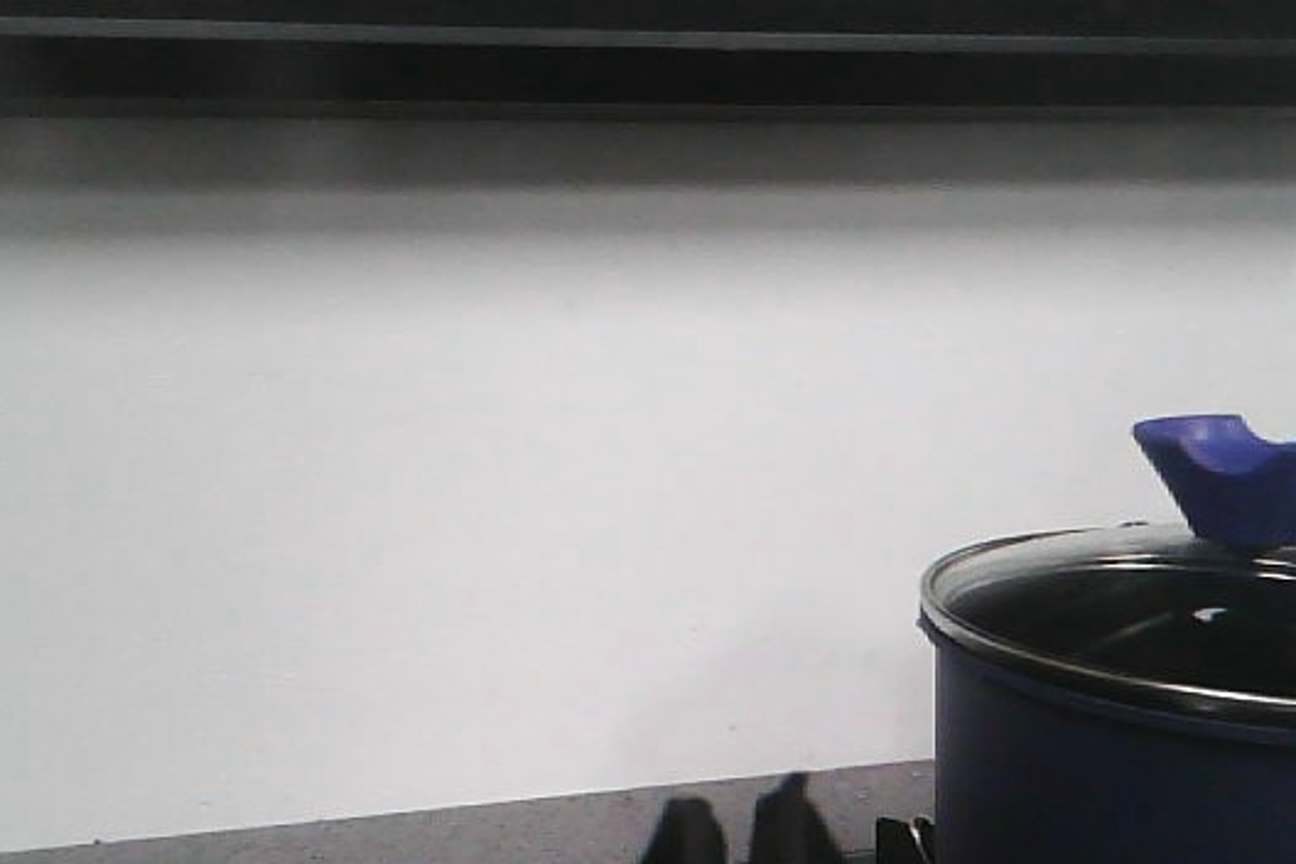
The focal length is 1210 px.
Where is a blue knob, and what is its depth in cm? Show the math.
Pixel: (1253, 492)
Edge pixels: (1257, 551), (1262, 441)
Apparent span = √((1262 − 1257)² + (551 − 441)²) = 110 px
Real span ≈ 2.9 cm
Distance from the camera = focal length × real span ÷ apparent span = 1210 × 2.9 ÷ 110 = 31.9 cm
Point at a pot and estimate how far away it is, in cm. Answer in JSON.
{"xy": [1230, 735], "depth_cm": 25.1}
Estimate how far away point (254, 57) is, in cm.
42.1
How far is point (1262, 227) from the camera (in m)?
0.58
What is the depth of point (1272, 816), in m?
0.25
